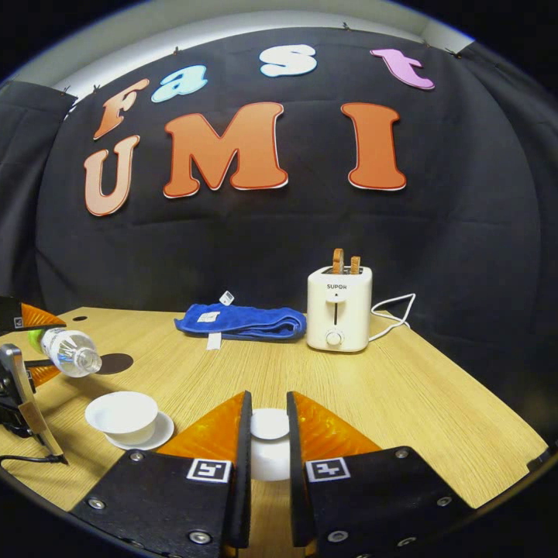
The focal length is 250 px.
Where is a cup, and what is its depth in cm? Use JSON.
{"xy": [120, 413], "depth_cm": 18.8}
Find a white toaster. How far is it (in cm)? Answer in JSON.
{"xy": [337, 330], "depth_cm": 42.3}
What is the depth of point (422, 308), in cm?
56.3
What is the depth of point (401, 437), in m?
0.19
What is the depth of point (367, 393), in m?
0.29
